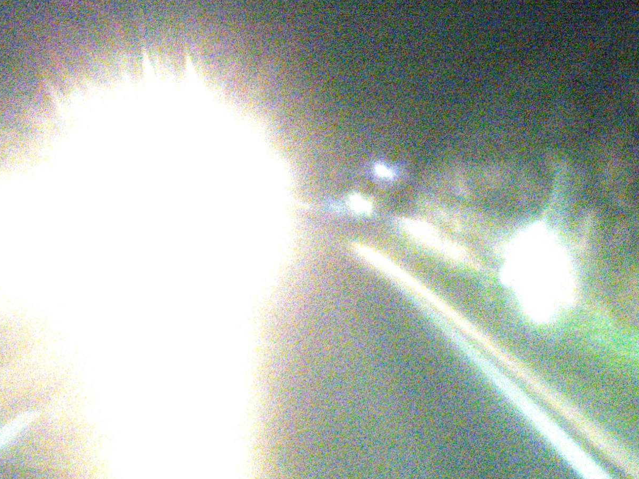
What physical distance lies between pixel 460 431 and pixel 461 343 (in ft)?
20.8

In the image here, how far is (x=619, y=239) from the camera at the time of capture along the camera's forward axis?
1735cm

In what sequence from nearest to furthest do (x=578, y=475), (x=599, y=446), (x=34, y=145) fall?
(x=578, y=475) < (x=599, y=446) < (x=34, y=145)

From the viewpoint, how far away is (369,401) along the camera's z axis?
13.0 m

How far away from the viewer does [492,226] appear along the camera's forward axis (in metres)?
17.5

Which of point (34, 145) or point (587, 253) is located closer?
point (587, 253)

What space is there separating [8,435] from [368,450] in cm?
217

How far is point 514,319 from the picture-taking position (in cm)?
1877

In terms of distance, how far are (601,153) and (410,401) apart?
6786 mm

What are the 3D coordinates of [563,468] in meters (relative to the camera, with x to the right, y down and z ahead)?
(1.34, 1.25, 9.98)

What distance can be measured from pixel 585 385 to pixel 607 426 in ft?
6.14

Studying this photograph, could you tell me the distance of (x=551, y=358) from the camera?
1505 centimetres

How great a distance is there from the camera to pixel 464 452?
10630 mm

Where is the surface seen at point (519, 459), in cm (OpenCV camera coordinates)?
(114, 125, 1038)

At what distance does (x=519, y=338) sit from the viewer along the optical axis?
1711 cm

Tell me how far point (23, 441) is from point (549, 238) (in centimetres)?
769

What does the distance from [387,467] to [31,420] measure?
277 cm

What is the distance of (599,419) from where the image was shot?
38.0ft

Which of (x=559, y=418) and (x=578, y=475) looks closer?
(x=578, y=475)

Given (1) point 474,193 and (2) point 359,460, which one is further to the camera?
(1) point 474,193

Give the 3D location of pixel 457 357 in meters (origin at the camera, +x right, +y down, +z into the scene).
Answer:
(1.29, 1.09, 16.97)

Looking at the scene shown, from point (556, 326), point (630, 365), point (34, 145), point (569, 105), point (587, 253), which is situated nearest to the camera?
point (630, 365)

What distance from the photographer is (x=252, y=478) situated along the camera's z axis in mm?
9637
